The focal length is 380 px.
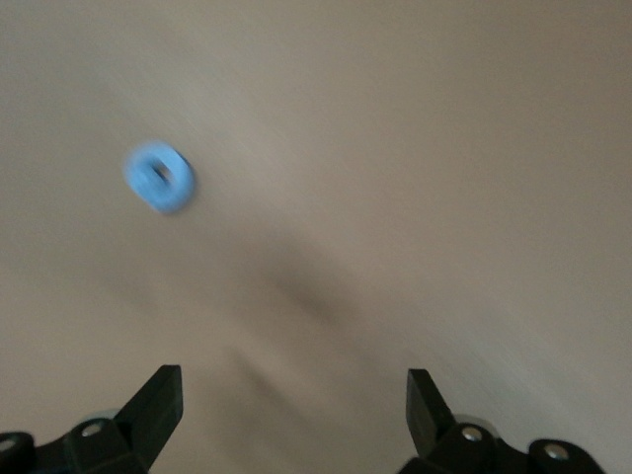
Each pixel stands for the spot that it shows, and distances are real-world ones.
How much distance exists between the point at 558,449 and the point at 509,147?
0.534 feet

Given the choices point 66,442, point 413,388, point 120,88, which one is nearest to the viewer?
point 66,442

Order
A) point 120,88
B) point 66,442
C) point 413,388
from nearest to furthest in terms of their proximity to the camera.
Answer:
point 66,442 → point 413,388 → point 120,88

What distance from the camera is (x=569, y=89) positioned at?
21.1 cm

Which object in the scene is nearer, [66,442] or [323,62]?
[66,442]

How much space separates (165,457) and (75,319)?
0.301ft

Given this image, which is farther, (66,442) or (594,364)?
(594,364)

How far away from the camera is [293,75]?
20.8 cm

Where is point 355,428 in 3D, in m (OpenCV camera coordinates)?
(0.021, 0.105, 0.213)

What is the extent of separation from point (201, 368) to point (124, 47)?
18.1 cm

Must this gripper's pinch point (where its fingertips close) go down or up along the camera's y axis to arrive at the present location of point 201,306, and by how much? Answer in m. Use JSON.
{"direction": "up", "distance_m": 0.026}

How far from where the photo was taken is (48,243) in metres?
0.208

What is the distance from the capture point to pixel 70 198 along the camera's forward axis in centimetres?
20.8

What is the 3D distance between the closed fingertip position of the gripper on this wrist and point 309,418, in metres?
0.061

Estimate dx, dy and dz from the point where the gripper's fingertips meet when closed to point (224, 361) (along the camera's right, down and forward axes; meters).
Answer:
(-0.042, 0.005, 0.047)

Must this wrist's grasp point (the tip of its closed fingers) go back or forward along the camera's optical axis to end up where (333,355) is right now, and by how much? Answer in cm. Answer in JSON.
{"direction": "forward", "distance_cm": 4.8}

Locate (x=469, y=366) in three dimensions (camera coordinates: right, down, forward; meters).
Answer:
(0.084, 0.070, 0.214)

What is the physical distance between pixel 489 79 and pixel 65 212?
244mm

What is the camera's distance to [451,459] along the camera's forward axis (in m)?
0.091

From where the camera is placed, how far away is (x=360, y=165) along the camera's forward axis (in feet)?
0.689

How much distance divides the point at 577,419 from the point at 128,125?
0.299 meters

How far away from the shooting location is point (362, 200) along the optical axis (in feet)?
0.690

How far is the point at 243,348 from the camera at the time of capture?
8.31 inches

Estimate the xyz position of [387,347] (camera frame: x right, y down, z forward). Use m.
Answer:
(0.038, 0.059, 0.212)

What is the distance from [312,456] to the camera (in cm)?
21.3

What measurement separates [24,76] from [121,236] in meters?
0.101

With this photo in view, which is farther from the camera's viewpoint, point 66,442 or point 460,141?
point 460,141
